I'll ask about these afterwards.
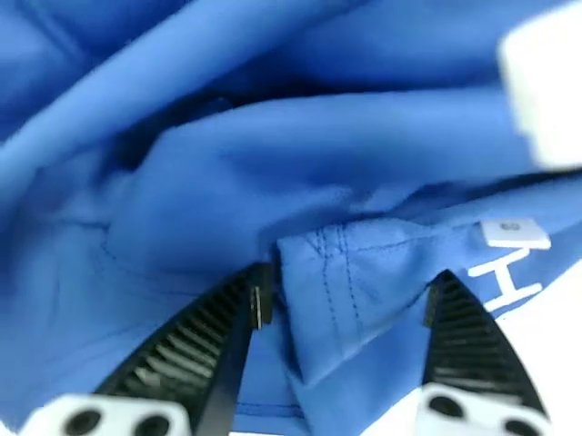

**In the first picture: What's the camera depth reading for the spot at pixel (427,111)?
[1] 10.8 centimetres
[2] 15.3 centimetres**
[1]

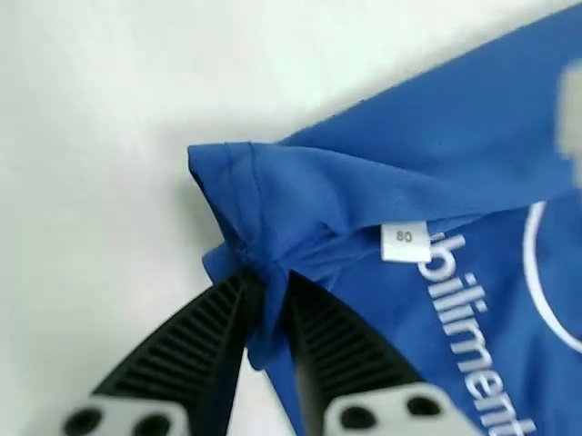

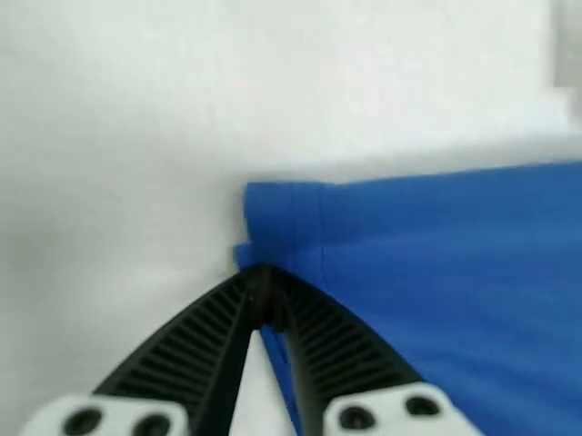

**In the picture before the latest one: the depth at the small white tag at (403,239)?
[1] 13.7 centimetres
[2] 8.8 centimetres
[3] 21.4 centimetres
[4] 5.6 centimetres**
[1]

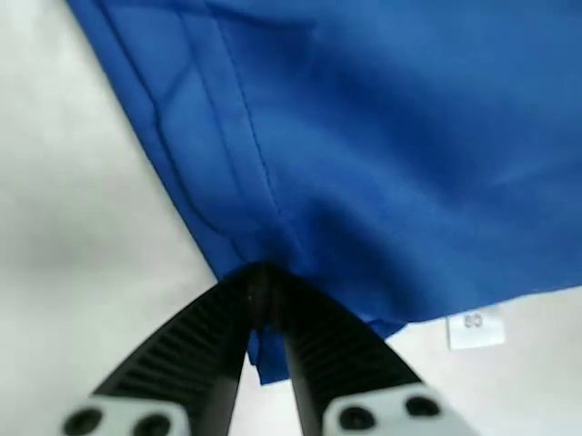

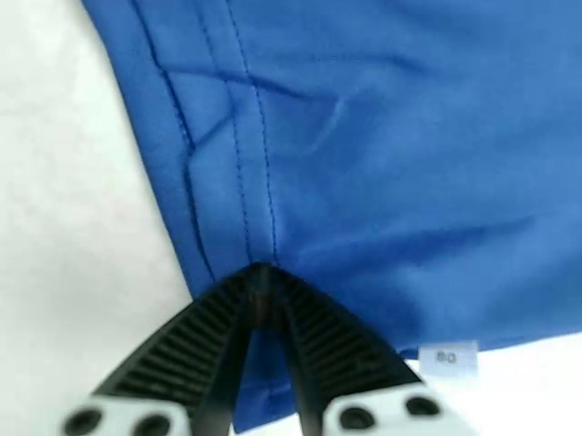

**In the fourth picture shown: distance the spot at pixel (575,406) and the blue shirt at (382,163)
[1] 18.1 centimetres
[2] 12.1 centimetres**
[2]

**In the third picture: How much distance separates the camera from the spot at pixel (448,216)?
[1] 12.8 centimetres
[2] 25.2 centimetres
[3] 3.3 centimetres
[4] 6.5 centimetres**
[1]

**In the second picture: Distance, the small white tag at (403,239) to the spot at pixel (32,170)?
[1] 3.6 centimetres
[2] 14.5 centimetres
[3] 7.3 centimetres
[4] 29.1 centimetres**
[2]

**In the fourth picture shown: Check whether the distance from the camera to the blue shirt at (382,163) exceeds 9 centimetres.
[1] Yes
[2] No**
[1]

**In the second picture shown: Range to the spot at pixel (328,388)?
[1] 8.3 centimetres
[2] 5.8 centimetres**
[1]

